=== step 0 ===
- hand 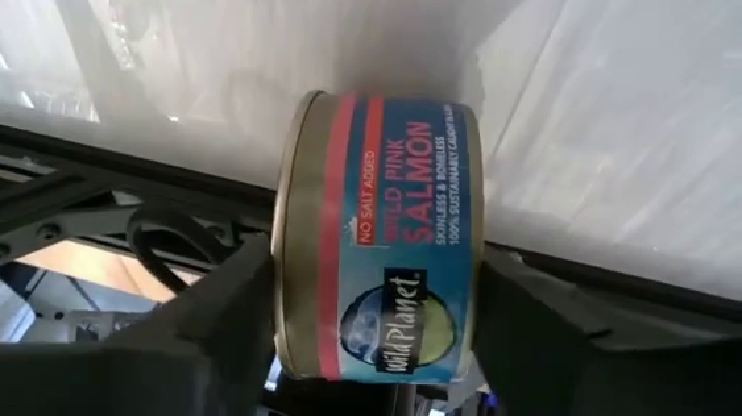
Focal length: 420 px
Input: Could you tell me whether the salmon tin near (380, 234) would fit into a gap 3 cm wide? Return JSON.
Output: {"answer": false}
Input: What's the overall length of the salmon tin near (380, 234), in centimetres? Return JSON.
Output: {"answer_cm": 6.9}
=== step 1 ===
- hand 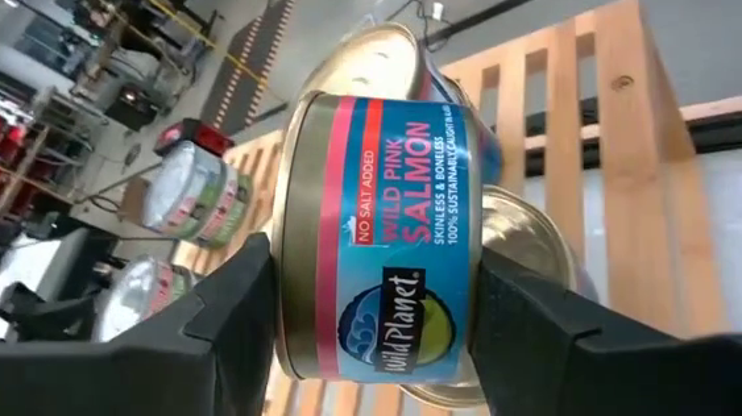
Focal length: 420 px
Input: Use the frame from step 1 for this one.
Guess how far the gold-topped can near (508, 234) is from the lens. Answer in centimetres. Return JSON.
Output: {"answer_cm": 15.5}
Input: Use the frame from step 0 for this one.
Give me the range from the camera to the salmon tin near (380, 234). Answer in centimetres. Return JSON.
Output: {"answer_cm": 9.0}
